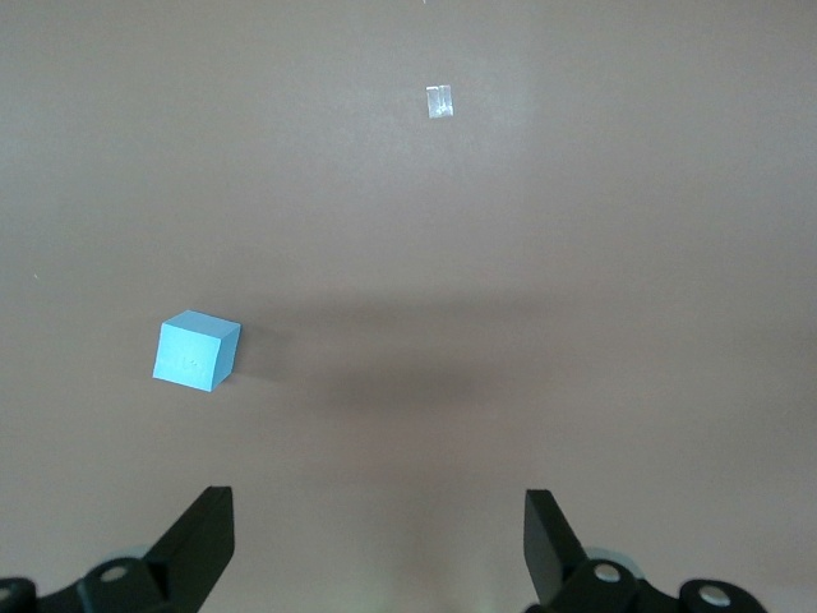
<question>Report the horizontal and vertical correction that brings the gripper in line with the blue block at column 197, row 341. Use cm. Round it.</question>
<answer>left by 21 / up by 0</answer>
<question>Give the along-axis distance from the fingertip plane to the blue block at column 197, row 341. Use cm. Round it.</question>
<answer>34</answer>
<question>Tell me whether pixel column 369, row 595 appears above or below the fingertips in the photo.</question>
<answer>below</answer>
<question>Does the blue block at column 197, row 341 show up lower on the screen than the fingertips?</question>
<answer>no</answer>
